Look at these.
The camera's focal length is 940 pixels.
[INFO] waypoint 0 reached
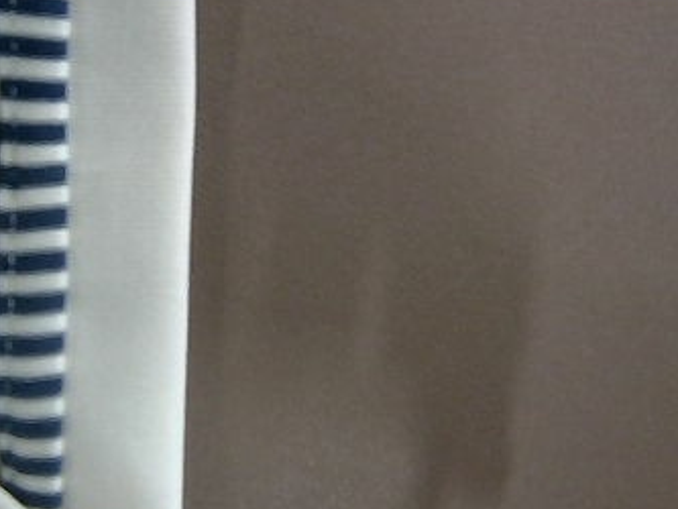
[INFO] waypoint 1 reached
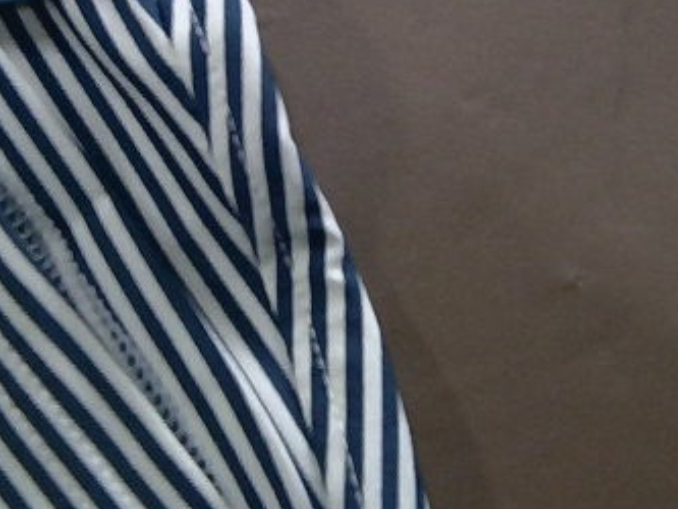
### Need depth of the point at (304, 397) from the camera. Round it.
The point at (304, 397) sits about 16 cm away.

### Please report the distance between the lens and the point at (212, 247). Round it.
Around 17 cm.

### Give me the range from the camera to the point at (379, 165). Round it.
The camera is 17 cm from the point at (379, 165).

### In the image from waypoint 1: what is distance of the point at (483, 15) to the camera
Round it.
Maybe 17 cm.

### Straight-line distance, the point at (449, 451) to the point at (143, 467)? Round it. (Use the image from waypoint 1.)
That's roughly 5 cm.

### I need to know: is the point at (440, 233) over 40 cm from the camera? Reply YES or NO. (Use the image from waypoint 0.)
NO.

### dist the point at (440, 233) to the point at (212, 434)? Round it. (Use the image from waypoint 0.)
6 cm

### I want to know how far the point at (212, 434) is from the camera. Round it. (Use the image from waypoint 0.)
That's 17 cm.

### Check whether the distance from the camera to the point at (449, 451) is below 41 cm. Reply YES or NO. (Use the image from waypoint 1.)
YES.

